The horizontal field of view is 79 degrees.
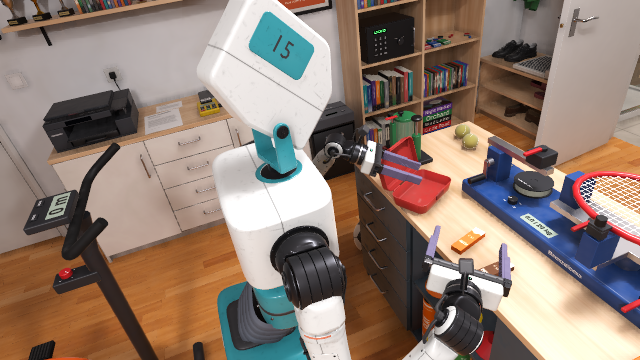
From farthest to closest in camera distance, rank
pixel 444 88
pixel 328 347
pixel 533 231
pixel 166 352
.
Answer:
pixel 444 88
pixel 166 352
pixel 533 231
pixel 328 347

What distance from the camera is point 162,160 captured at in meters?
2.266

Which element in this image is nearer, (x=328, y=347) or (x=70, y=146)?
(x=328, y=347)

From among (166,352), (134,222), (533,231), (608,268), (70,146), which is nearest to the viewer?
(608,268)

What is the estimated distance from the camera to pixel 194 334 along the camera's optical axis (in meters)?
1.957

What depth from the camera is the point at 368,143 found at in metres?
1.184

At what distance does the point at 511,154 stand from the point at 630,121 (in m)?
2.675

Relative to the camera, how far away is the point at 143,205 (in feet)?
7.744

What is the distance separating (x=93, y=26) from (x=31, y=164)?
3.253 feet

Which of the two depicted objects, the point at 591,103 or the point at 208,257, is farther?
the point at 591,103

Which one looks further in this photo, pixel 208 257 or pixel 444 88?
pixel 444 88

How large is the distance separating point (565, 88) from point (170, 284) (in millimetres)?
2660

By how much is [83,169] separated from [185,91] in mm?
824

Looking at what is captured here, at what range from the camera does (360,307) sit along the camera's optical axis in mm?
1965

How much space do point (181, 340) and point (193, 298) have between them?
261 mm

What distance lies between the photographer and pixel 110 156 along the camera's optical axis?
4.160ft

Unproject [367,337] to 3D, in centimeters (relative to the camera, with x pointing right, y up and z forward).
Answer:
(22.3, -74.0, 182.0)

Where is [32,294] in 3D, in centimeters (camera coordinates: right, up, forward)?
(-173.9, -69.3, 234.3)

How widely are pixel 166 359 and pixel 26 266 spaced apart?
56.43 inches

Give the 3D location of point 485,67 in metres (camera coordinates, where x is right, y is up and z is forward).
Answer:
(1.429, 0.971, 3.344)

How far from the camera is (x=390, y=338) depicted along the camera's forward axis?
180.1cm

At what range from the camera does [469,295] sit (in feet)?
2.220

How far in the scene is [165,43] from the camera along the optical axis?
243.3 cm
